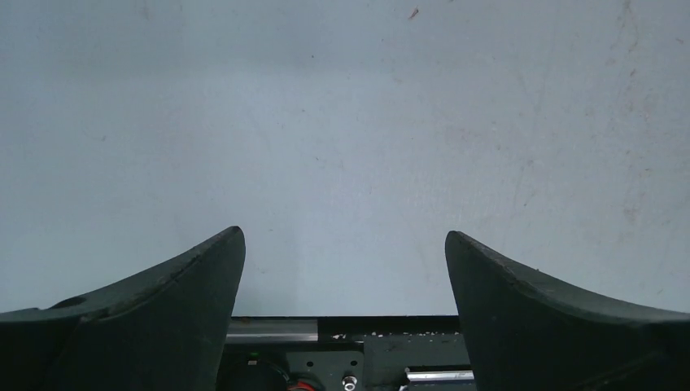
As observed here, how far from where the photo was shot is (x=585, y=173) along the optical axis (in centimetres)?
28.6

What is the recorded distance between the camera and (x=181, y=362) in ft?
0.31

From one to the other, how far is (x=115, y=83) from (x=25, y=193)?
111mm

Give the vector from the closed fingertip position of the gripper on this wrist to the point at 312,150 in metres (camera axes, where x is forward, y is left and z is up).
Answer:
(0.113, 0.023, 0.052)

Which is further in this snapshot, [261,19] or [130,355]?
[261,19]

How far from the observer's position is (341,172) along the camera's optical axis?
0.27m

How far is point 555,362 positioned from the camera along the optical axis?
70 millimetres

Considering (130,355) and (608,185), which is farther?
(608,185)

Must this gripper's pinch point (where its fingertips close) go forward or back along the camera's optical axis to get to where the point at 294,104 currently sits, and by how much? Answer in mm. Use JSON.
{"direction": "forward", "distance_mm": 101}

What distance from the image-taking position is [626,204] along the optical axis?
0.983 feet

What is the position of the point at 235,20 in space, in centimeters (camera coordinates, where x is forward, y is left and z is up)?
(22.9, 7.4, 11.6)

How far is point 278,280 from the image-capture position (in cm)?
29.7

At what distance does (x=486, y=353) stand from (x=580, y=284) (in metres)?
0.28

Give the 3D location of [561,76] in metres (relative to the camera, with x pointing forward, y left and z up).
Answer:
(0.258, -0.160, 0.089)

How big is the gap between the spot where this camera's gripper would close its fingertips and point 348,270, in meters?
0.16

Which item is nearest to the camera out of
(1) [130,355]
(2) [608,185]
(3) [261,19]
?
(1) [130,355]

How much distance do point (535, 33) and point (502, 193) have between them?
0.12 m

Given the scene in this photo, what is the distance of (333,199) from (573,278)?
23.6cm

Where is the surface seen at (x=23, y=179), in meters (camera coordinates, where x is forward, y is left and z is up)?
(0.252, 0.235, 0.012)

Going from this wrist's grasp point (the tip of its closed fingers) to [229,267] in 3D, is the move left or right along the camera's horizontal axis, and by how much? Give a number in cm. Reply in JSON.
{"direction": "left", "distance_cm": 4.2}

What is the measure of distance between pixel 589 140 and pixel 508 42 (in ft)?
0.35

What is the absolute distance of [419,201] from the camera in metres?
0.28

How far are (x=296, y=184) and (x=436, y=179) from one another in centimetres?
11.0

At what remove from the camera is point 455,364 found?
0.34 meters

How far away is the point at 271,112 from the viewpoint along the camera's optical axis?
0.823 feet

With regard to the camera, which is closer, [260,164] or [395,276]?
[260,164]

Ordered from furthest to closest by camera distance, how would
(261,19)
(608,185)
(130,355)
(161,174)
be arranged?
(608,185) → (161,174) → (261,19) → (130,355)
